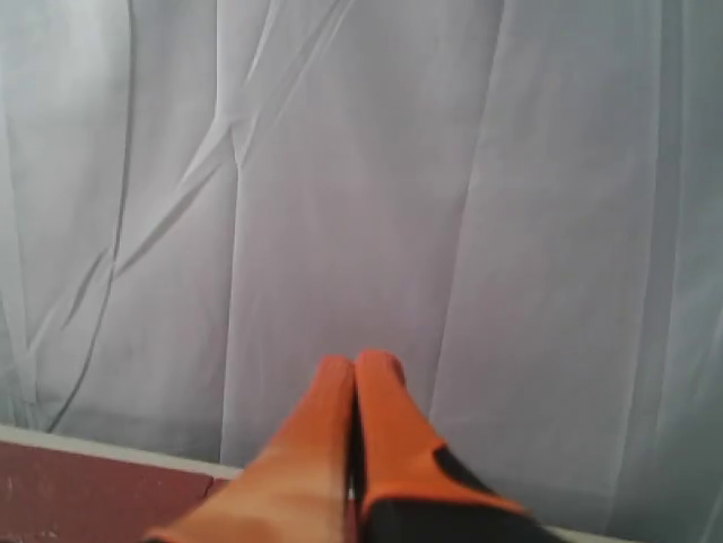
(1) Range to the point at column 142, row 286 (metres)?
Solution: 0.639 metres
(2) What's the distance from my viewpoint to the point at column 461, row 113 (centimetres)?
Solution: 54.1 centimetres
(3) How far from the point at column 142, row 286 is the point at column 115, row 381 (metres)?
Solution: 0.131 metres
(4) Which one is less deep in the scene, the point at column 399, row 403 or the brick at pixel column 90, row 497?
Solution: the point at column 399, row 403
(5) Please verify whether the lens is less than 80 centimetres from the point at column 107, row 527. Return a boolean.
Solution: true
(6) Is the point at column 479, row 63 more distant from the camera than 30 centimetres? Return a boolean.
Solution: true
